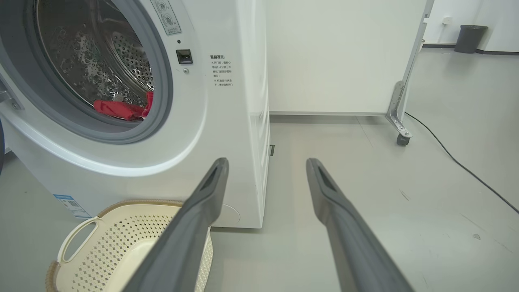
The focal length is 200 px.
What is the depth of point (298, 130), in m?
1.020
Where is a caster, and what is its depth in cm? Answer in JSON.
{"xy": [402, 140], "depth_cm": 82.8}
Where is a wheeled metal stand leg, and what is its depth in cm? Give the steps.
Pixel: (391, 116)
Edges: (393, 90), (402, 145)
Span in the image = √((402 - 393)² + (145 - 90)²) = 56 px
Real span ≈ 25.2 cm
Depth = focal length · real span / span in the image = 200 · 25.2 / 56 = 90.0 cm
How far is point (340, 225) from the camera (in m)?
0.074
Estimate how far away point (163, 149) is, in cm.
41.8
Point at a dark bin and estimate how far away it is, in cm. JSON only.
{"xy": [472, 31], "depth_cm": 204.8}
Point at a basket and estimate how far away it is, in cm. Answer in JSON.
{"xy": [99, 268], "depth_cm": 45.1}
